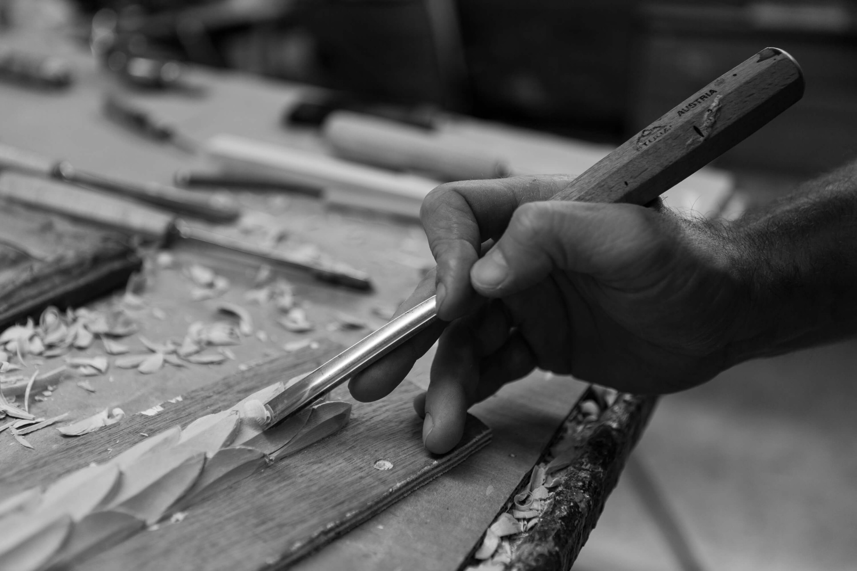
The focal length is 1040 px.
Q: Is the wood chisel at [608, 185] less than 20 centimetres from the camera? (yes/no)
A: no
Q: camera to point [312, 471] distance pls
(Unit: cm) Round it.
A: around 40 centimetres
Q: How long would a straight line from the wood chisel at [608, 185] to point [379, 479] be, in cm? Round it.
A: around 14 centimetres
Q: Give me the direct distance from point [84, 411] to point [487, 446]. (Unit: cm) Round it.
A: around 17 centimetres
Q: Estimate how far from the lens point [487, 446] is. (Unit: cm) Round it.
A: around 43 centimetres
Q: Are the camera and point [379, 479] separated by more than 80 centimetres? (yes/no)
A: no
